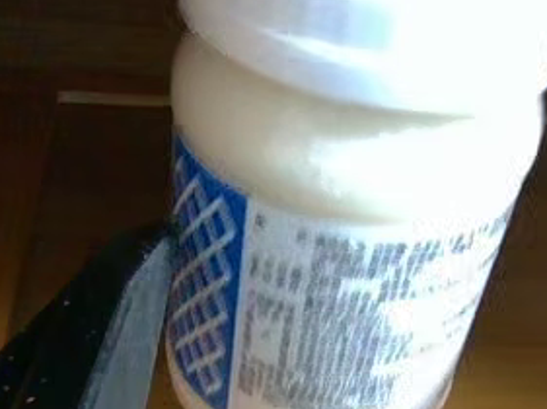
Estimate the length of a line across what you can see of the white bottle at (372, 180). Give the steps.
True size: about 5.0 cm
Endpoints: (176, 125), (507, 219)
Size in pixels = sqrt((507 - 176)^2 + (219 - 125)^2) = 344 px
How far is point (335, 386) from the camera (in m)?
0.118
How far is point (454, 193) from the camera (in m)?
0.102
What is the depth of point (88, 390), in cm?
7.5
